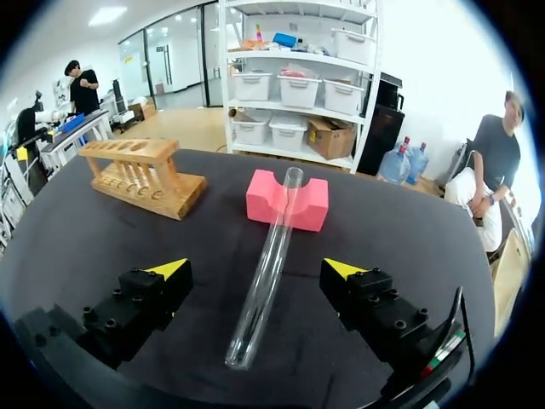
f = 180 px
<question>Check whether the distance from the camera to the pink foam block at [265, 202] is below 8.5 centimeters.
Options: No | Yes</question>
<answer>No</answer>
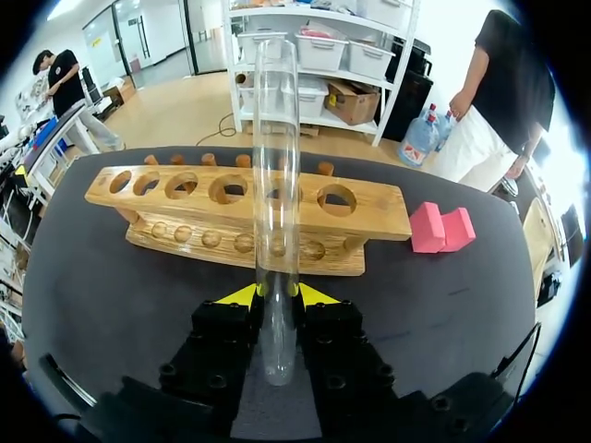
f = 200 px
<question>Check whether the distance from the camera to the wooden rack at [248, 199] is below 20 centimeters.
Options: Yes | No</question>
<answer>Yes</answer>
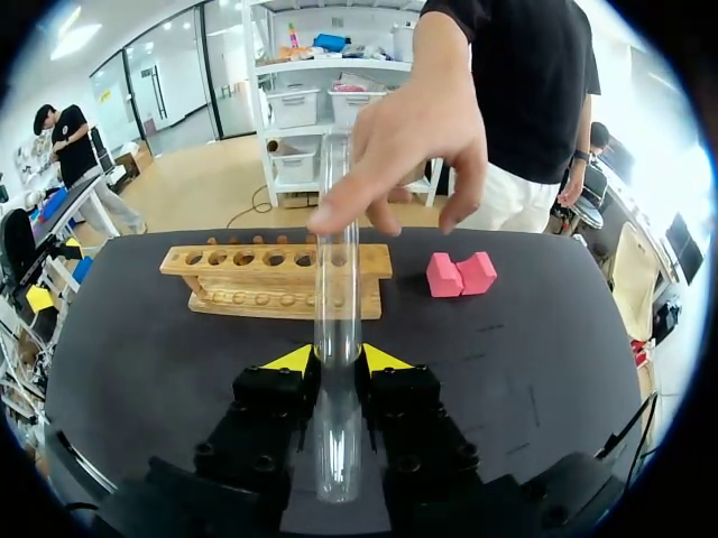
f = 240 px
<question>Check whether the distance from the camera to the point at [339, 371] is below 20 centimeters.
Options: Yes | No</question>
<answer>Yes</answer>
